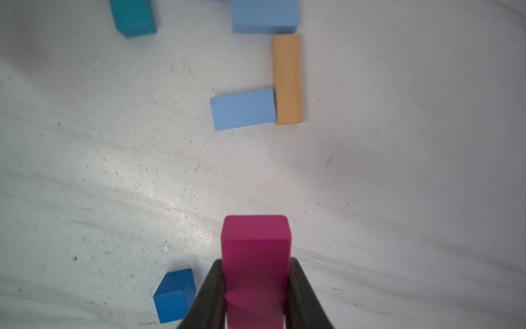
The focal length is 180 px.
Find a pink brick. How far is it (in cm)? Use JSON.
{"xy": [256, 238], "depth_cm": 7.0}
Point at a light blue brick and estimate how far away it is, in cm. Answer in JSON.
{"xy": [238, 110], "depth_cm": 17.0}
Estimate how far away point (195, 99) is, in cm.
18.1
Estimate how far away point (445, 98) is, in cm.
19.7
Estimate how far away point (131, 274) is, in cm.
20.1
